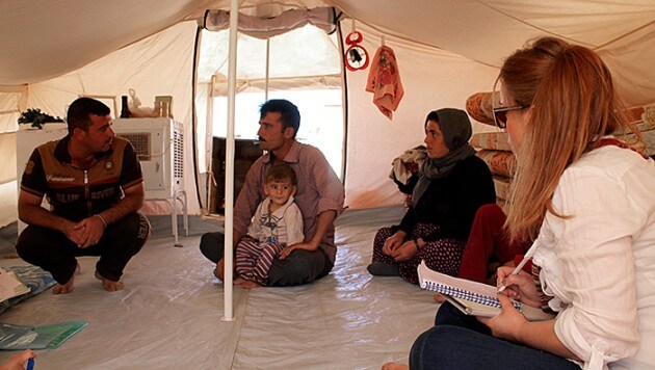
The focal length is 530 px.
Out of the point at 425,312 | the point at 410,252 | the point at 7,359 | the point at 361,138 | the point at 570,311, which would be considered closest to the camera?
the point at 570,311

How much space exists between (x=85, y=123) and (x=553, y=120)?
6.70ft

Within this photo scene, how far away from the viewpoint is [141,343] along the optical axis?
69.5 inches

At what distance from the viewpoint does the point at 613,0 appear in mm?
2092

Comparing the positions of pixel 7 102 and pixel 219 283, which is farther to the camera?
pixel 7 102

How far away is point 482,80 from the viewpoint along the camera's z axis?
457 centimetres

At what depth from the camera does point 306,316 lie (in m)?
2.08

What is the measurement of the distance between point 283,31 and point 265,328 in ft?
9.27

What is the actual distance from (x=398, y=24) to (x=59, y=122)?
2.39m

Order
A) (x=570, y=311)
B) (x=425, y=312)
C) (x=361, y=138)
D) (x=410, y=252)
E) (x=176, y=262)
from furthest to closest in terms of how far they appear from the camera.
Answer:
(x=361, y=138) > (x=176, y=262) > (x=410, y=252) > (x=425, y=312) > (x=570, y=311)

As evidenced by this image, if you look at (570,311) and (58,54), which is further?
(58,54)

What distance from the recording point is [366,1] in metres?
3.44

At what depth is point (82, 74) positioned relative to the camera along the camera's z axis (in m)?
4.43

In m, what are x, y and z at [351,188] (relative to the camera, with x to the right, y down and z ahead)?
(0.23, 0.03, 4.96)

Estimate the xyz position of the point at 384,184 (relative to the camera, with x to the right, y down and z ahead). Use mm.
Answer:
(519, -5, 4875)

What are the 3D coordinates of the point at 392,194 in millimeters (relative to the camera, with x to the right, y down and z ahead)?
(592, 90, 4848)

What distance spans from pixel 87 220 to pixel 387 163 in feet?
10.1

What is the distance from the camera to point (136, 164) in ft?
8.47

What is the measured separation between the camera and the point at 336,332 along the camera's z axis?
190 centimetres

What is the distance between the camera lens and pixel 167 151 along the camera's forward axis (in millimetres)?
3588

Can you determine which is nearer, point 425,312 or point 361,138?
point 425,312

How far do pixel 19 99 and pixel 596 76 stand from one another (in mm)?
4308

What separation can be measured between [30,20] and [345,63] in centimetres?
283
